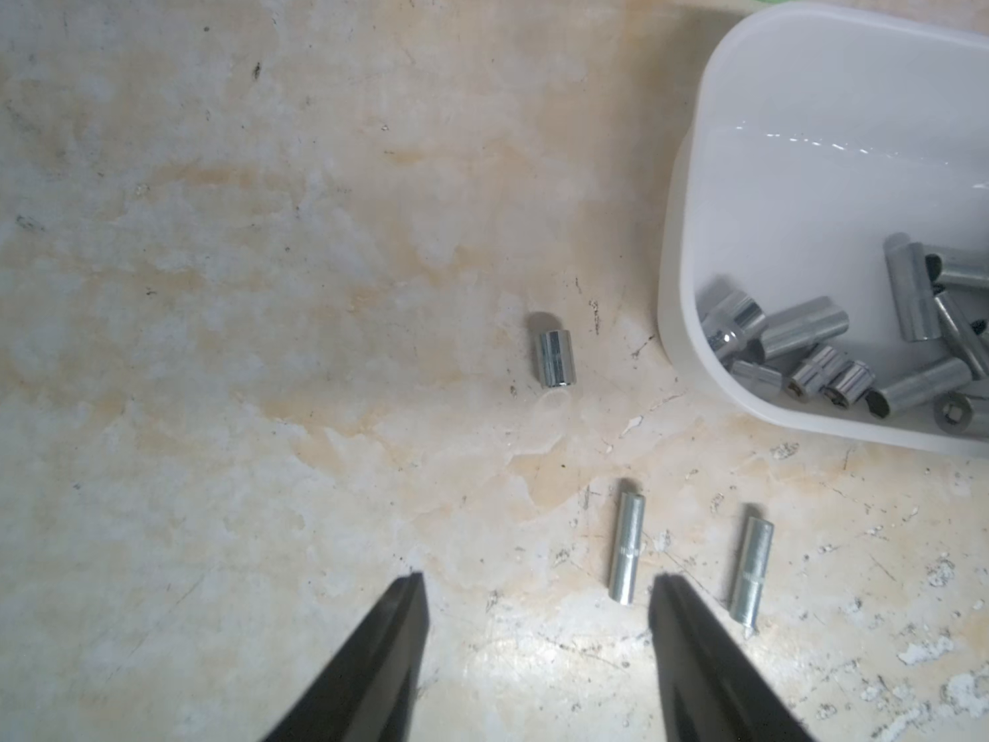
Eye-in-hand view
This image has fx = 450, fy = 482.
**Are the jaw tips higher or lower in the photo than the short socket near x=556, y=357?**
In the photo, the jaw tips appear lower than the short socket near x=556, y=357.

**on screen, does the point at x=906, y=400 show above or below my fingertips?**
The point at x=906, y=400 appears above the fingertips in the photo.

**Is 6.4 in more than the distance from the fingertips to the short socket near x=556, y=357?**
Yes.

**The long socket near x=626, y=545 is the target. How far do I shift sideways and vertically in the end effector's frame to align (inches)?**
In the end effector's frame, pointing the fingers straight at the long socket near x=626, y=545 calls for a shift of 1.4 in to the right and 3.5 in down.

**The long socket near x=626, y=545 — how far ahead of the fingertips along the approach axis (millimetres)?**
The forward offset of the long socket near x=626, y=545 from the gripper's fingertips along the gripper's pointing direction is 88 mm.

